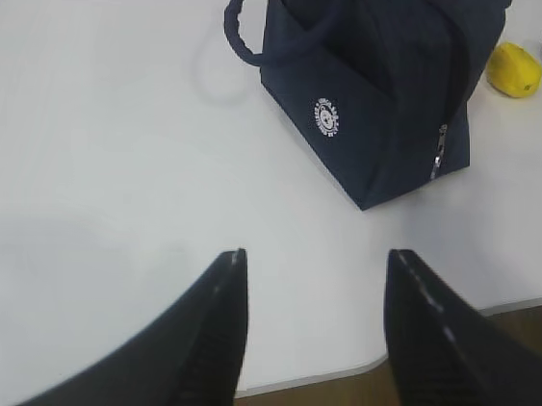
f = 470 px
Which way does the white round logo @ [325, 114] slide in the picture if it's pulled away from the lemon @ [514, 73], left or right?

left

If you stood facing the lens, would the white round logo @ [325, 114] be on your right compared to the lemon @ [514, 73]?

yes

Seen through the front of a slide of this image, which side holds the bag @ [381, 35], left or right?

right

